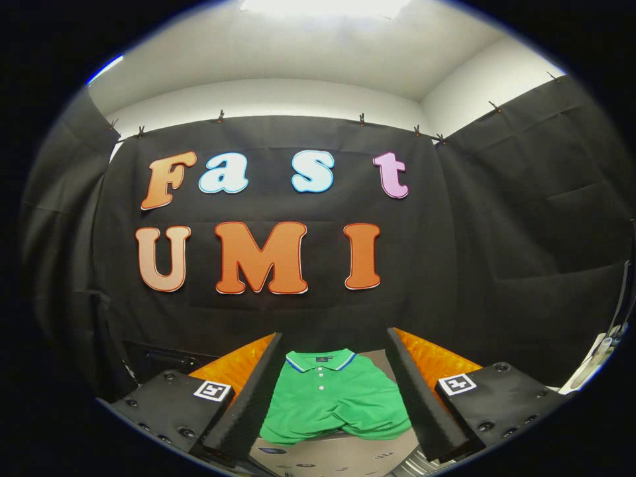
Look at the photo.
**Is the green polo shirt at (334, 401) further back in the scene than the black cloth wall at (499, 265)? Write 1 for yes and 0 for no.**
0

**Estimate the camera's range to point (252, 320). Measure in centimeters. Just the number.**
81.9

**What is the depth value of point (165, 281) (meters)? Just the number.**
0.781

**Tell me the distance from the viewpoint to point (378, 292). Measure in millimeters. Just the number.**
939

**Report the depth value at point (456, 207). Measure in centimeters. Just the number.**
107.8

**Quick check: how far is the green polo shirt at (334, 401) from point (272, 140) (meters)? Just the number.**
1.268

